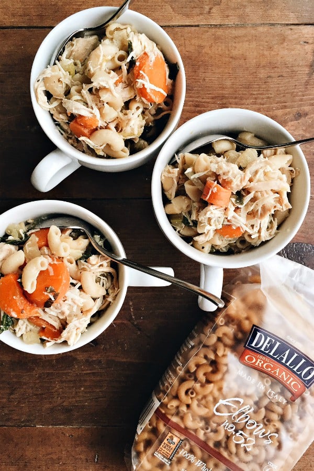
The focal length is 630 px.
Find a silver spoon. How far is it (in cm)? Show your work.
Pixel: (115, 258)
Edge pixels: (45, 215), (224, 305)
Size in pixels = sqrt((224 - 45)^2 + (305 - 215)^2) = 200 px
True size ≈ 15.4 cm
Distance from the camera = focal length * true size / size in pixels = 630 * 15.4 / 200 = 48.5 cm
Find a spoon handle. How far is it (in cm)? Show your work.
Pixel: (159, 275)
Edge pixels: (89, 239), (223, 303)
Size in pixels = sqrt((223 - 89)^2 + (303 - 239)^2) = 148 px
True size ≈ 10.8 cm
Distance from the camera = focal length * true size / size in pixels = 630 * 10.8 / 148 = 46.0 cm
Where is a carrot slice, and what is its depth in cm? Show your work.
Pixel: (151, 77)
Edge pixels: (146, 52), (155, 102)
Size in pixels = sqrt((155 - 146)^2 + (102 - 52)^2) = 51 px
True size ≈ 3.8 cm
Distance from the camera = focal length * true size / size in pixels = 630 * 3.8 / 51 = 46.9 cm
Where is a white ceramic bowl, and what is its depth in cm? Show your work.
Pixel: (233, 127)
Edge pixels: (211, 309), (235, 108)
Size in pixels = sqrt((235 - 211)^2 + (309 - 108)^2) = 202 px
True size ≈ 15.1 cm
Distance from the camera = focal length * true size / size in pixels = 630 * 15.1 / 202 = 47.1 cm
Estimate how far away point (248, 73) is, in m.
0.540
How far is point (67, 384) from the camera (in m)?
0.547
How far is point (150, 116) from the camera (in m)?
0.488
